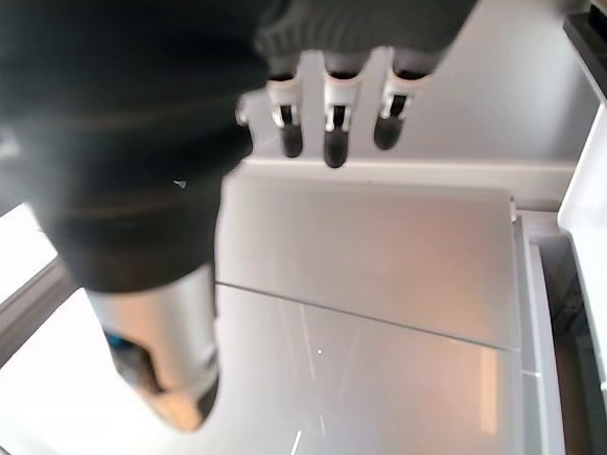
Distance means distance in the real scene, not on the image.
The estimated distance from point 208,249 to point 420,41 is 7.5 cm.
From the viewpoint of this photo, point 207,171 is 6.4 cm away.
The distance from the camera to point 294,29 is 7.2 cm.
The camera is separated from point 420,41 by 8.6 cm.
